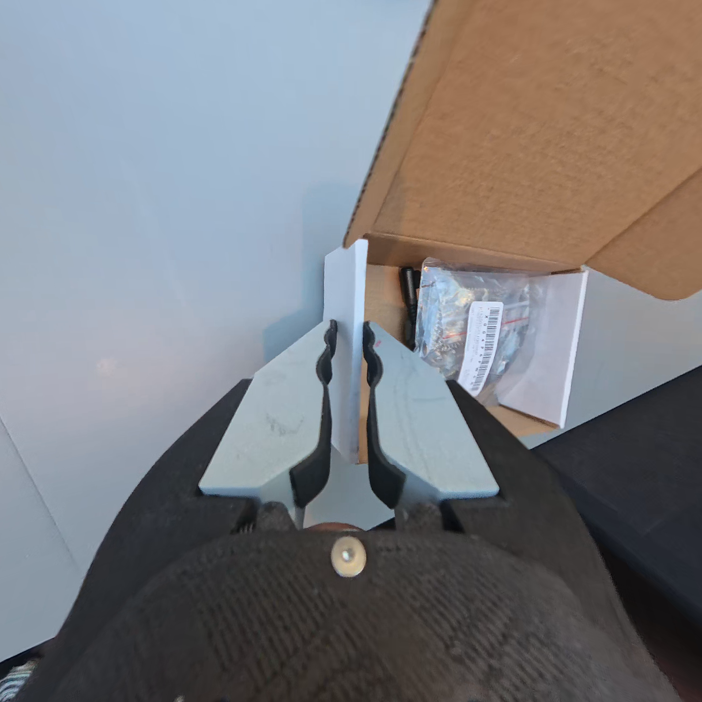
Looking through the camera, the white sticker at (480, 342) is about 0.190 m away.
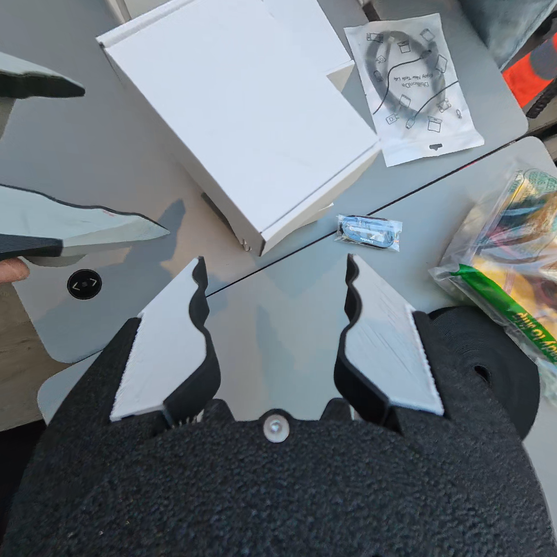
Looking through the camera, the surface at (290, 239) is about 0.307 m away.
